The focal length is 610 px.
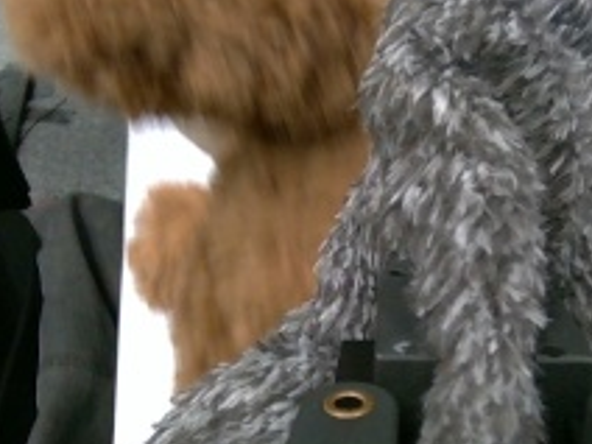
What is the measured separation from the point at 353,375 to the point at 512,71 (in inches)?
2.17

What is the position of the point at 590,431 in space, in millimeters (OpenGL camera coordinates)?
(33, -24, -63)

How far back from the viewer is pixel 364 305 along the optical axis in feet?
0.324

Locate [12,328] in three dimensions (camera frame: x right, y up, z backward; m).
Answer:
(-0.150, -0.058, -0.350)

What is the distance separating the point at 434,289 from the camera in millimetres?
81

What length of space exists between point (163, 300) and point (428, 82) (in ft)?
0.455

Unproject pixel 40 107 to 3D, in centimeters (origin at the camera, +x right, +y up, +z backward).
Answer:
(-53.9, 24.3, -142.9)

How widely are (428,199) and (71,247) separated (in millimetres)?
350

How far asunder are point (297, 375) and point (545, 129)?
0.192 ft

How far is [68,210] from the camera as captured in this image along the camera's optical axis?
0.434 m

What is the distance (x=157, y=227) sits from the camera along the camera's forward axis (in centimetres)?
21.2

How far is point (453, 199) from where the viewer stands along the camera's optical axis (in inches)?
3.27

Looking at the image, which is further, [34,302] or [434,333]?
[34,302]

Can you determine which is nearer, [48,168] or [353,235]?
[353,235]

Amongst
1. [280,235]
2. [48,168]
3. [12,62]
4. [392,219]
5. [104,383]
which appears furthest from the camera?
[12,62]

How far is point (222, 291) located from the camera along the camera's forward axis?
0.609 ft

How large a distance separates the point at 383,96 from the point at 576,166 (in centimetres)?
3.8

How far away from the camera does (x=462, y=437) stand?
0.217 feet

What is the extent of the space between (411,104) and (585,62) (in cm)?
4.8

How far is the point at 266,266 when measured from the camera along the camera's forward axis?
0.573 ft

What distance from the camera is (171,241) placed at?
20.5 centimetres

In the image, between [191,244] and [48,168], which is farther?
[48,168]

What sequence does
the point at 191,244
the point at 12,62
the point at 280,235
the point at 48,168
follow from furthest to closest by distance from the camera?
the point at 12,62 → the point at 48,168 → the point at 191,244 → the point at 280,235
